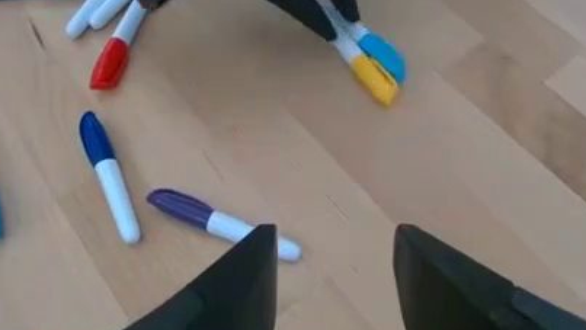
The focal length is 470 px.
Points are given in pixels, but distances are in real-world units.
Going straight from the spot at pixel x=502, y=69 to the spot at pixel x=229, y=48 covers 18.1 centimetres.
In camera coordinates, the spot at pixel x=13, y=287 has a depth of 25.0 centimetres.
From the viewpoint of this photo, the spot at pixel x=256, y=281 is 7.4 centimetres away.
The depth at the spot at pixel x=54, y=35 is 32.8 centimetres.
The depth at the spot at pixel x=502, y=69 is 30.4 centimetres.
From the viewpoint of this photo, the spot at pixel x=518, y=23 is 32.1 centimetres away.
